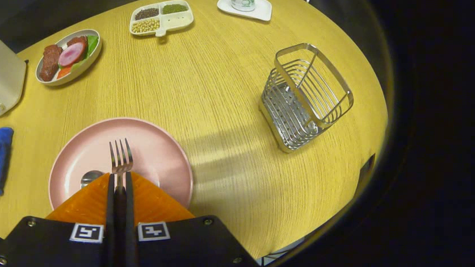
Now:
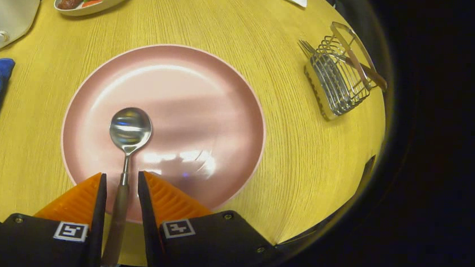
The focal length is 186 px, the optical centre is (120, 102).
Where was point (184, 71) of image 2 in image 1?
[133, 137]
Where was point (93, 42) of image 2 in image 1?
[68, 112]
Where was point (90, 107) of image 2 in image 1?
[68, 170]
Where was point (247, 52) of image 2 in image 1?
[195, 104]
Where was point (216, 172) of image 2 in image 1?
hidden
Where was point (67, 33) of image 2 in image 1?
[49, 102]
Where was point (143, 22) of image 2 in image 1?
[106, 88]
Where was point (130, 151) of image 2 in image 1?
hidden
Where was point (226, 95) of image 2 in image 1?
[166, 154]
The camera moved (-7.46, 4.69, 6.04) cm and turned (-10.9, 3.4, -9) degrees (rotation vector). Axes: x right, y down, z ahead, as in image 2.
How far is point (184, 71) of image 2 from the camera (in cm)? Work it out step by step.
In image 1: (133, 137)
Lens distortion: too large to triangulate
Estimated depth ≈ 19.6 cm
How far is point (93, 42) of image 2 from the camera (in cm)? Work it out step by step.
In image 1: (68, 112)
Lens distortion: too large to triangulate
Estimated depth ≈ 28.0 cm
